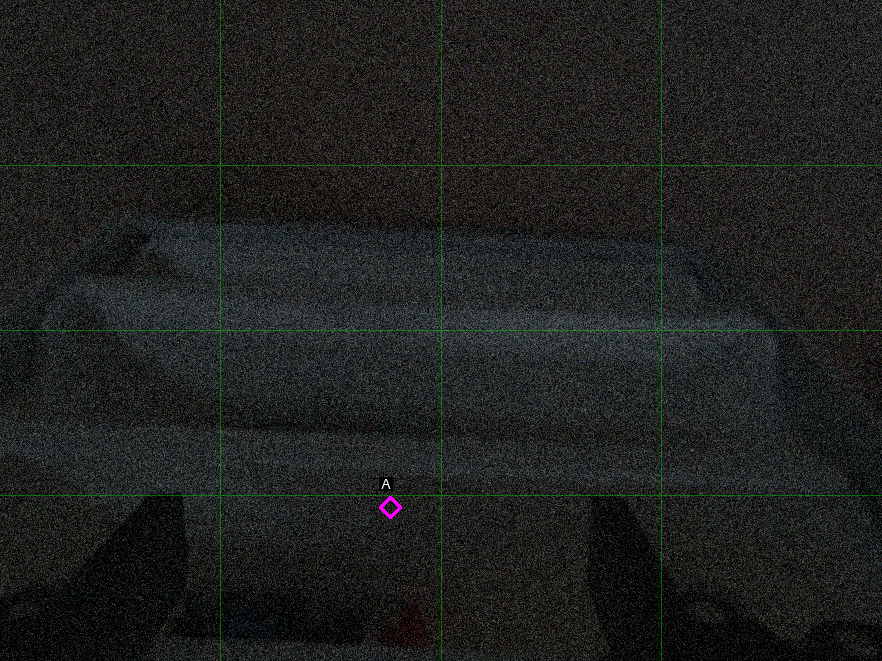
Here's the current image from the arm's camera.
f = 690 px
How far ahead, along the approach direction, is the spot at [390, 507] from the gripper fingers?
1.2 inches from the fingertips.
